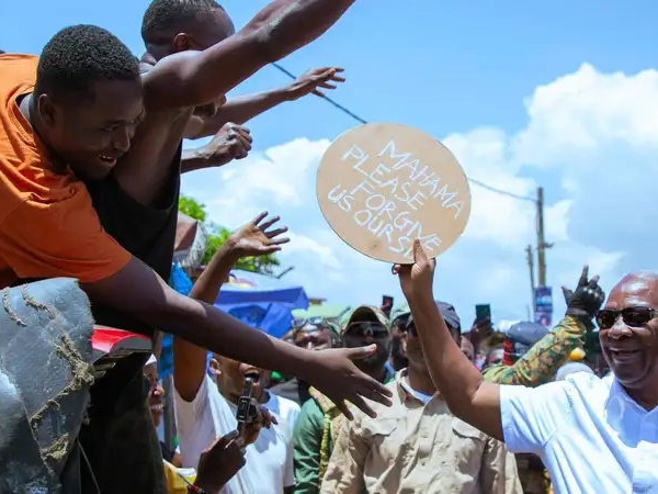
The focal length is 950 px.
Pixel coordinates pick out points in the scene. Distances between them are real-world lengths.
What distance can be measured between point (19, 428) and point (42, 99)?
39.2 inches

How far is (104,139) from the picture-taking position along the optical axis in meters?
2.28

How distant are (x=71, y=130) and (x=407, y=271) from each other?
168 cm

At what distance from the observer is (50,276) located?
7.43ft

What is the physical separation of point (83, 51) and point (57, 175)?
0.99 feet

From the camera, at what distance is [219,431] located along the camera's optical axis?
487cm

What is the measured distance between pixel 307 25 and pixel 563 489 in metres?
2.05

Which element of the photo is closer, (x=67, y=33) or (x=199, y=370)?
(x=67, y=33)

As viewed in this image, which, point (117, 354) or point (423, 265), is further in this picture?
point (423, 265)

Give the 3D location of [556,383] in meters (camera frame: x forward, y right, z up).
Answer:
(3.74, 0.90, -0.54)

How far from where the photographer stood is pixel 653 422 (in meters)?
3.47

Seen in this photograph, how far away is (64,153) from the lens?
7.60 feet

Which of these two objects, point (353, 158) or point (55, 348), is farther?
point (353, 158)

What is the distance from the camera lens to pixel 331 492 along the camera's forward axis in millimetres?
4977

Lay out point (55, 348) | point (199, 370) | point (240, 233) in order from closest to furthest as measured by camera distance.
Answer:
point (55, 348) → point (240, 233) → point (199, 370)

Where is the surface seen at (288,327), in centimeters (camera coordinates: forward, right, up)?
(1106, -46, -93)

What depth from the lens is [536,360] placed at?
5057mm

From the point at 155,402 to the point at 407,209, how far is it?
2680 mm

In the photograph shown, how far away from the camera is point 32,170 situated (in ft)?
7.27

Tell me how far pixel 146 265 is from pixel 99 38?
1.93 ft

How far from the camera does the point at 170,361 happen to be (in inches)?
259

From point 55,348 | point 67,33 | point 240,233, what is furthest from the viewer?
point 240,233

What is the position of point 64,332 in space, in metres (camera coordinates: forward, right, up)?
(1.62, -0.44, -0.14)
